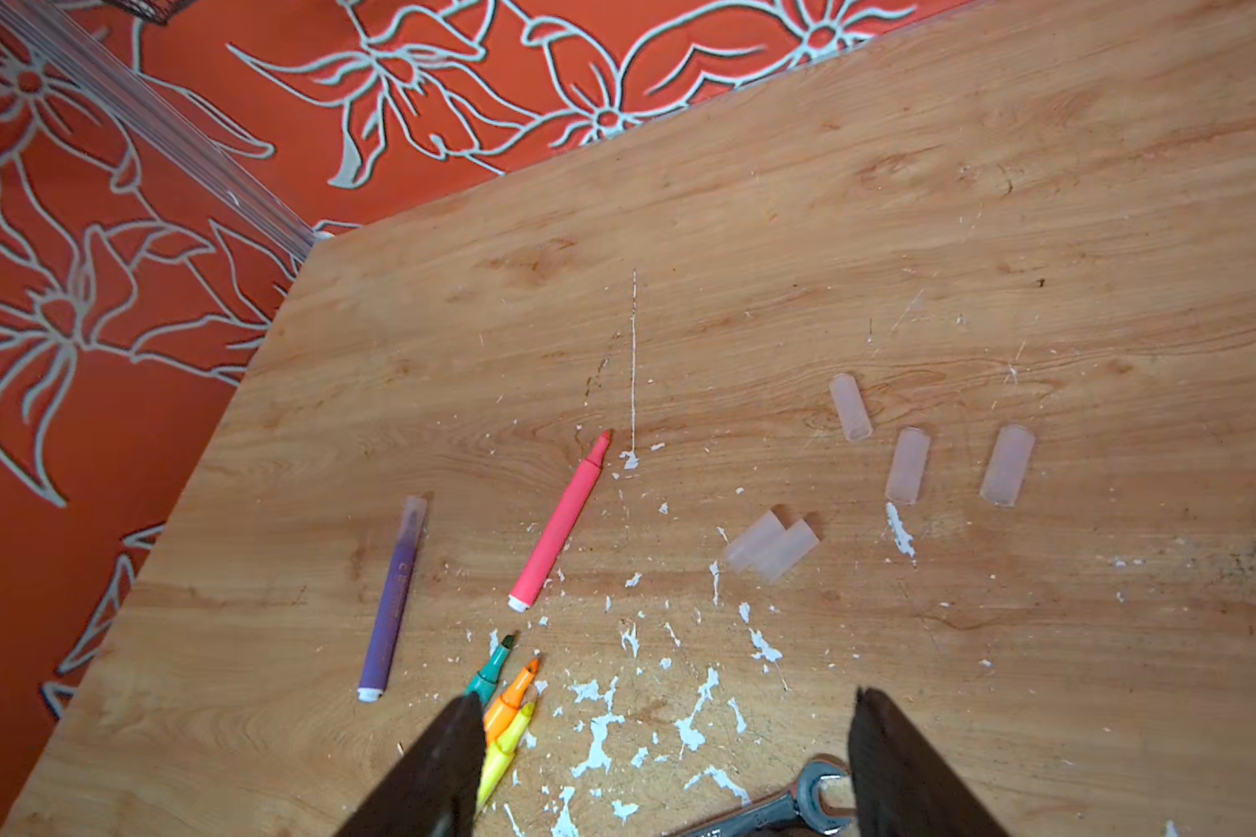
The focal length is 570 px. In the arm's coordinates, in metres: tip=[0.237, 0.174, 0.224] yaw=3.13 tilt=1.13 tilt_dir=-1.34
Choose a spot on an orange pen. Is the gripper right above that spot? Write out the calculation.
Orange pen: at (509, 699)
Where the gripper would land: (874, 778)
Error right in the image: about -0.193 m
Error up in the image: about 0.040 m
Image right, in the arm's axes = (cos(yaw), sin(yaw)) = (cos(3.13), sin(3.13)) = (-1.000, 0.012)
Image up, in the arm's axes = (-sin(yaw), cos(yaw)) = (-0.012, -1.000)
Move = error right * image right + error up * image up = -0.193 * (-1.000, 0.012) + 0.040 * (-0.012, -1.000) = (0.193, -0.042) m
Goal = tip + move = (0.237, 0.174) + (0.193, -0.042) = (0.430, 0.132) m
Distance to move = sqrt(0.193^2 + (-0.042)^2) = 0.198 m
Lined up (within 0.02 m)? 0.198 >= 0.02, so no
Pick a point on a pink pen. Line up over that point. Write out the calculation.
Pink pen: at (588, 473)
Where the gripper would land: (874, 778)
Error right in the image: about -0.151 m
Error up in the image: about 0.166 m
Image right, in the arm's axes = (cos(yaw), sin(yaw)) = (cos(3.13), sin(3.13)) = (-1.000, 0.012)
Image up, in the arm's axes = (-sin(yaw), cos(yaw)) = (-0.012, -1.000)
Move = error right * image right + error up * image up = -0.151 * (-1.000, 0.012) + 0.166 * (-0.012, -1.000) = (0.149, -0.168) m
Goal = tip + move = (0.237, 0.174) + (0.149, -0.168) = (0.386, 0.006) m
Distance to move = sqrt(0.149^2 + (-0.168)^2) = 0.225 m
Already lined up (within 0.02 m)? 0.225 >= 0.02, so no
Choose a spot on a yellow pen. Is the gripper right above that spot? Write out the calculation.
Yellow pen: at (503, 759)
Where the gripper would land: (874, 778)
Error right in the image: about -0.194 m
Error up in the image: about 0.013 m
Image right, in the arm's axes = (cos(yaw), sin(yaw)) = (cos(3.13), sin(3.13)) = (-1.000, 0.012)
Image up, in the arm's axes = (-sin(yaw), cos(yaw)) = (-0.012, -1.000)
Move = error right * image right + error up * image up = -0.194 * (-1.000, 0.012) + 0.013 * (-0.012, -1.000) = (0.194, -0.015) m
Goal = tip + move = (0.237, 0.174) + (0.194, -0.015) = (0.431, 0.159) m
Distance to move = sqrt(0.194^2 + (-0.015)^2) = 0.195 m
Lined up (within 0.02 m)? 0.195 >= 0.02, so no
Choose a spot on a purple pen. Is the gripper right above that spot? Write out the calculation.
Purple pen: at (379, 657)
Where the gripper would land: (874, 778)
Error right in the image: about -0.308 m
Error up in the image: about 0.072 m
Image right, in the arm's axes = (cos(yaw), sin(yaw)) = (cos(3.13), sin(3.13)) = (-1.000, 0.012)
Image up, in the arm's axes = (-sin(yaw), cos(yaw)) = (-0.012, -1.000)
Move = error right * image right + error up * image up = -0.308 * (-1.000, 0.012) + 0.072 * (-0.012, -1.000) = (0.307, -0.076) m
Goal = tip + move = (0.237, 0.174) + (0.307, -0.076) = (0.544, 0.098) m
Distance to move = sqrt(0.307^2 + (-0.076)^2) = 0.316 m
Lined up (within 0.02 m)? 0.316 >= 0.02, so no
